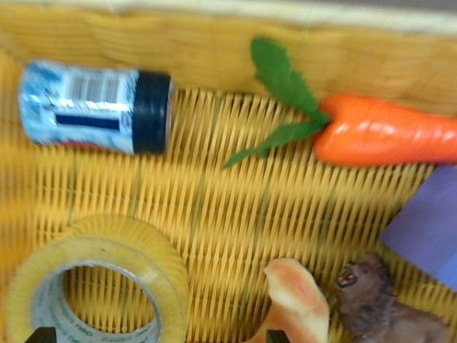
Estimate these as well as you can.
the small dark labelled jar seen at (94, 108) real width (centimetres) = 4.2
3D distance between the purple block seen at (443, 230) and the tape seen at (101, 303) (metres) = 0.230
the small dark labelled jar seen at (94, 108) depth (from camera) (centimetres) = 18.8
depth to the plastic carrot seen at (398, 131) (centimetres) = 20.0
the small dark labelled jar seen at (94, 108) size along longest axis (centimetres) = 8.0
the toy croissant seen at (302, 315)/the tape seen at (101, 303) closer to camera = toy croissant
